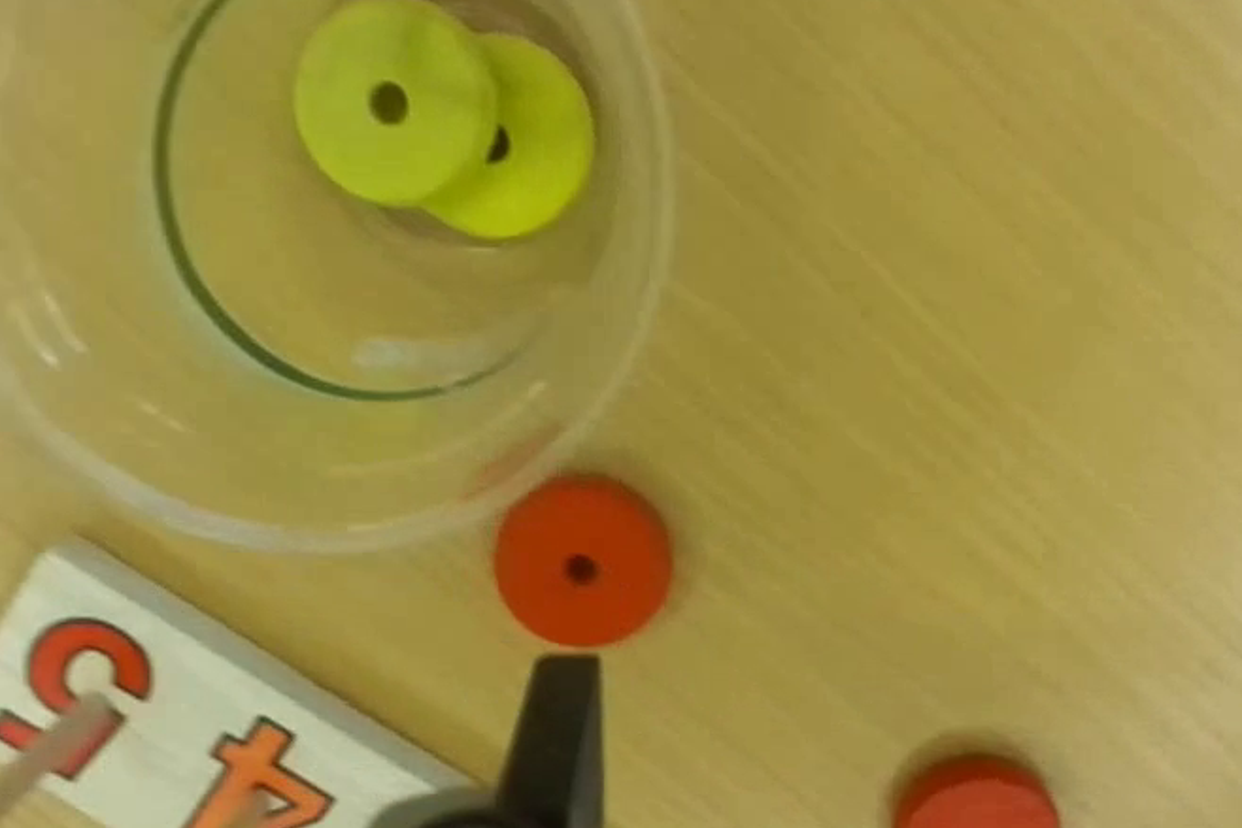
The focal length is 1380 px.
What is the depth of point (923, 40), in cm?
25.9
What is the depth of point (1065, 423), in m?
0.28
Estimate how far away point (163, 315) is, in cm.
28.1
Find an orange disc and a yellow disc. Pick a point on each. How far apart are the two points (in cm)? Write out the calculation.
Orange disc: pixel (580, 557), depth ≈ 29.4 cm
Yellow disc: pixel (395, 99), depth ≈ 25.3 cm
Difference in the image plane ≈ 9.0 cm
Depth difference = 29.4 - 25.3 = 4.1 cm
Total distance = √(difference in the image plane² + depth difference²) = √(9.0² + 4.1²) = 9.9 cm
